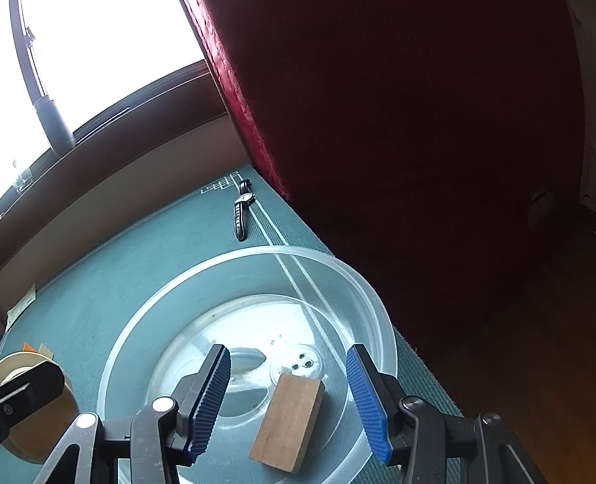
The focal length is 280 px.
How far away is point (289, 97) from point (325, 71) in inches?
2.71

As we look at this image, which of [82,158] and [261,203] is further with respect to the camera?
[82,158]

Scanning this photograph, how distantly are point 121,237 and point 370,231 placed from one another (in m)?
0.502

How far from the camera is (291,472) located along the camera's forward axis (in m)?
0.117

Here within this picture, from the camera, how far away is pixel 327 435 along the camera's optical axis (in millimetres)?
133

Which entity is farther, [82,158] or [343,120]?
[82,158]

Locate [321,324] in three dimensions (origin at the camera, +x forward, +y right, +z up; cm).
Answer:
(20.3, 1.8, -6.3)

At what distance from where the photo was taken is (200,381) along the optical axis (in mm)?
84

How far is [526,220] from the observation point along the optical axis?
0.677m

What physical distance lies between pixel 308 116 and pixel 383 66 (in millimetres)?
159

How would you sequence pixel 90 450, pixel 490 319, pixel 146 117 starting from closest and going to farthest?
1. pixel 90 450
2. pixel 146 117
3. pixel 490 319

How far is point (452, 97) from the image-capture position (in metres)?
0.429

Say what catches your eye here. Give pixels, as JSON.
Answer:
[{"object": "clear round bowl", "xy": [374, 308]}]

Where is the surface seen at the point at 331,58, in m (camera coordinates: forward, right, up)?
(0.346, 0.051, 0.276)

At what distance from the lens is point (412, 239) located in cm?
53.2

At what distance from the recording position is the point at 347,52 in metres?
0.346

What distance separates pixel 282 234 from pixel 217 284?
0.330 feet

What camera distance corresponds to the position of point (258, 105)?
1.177 ft
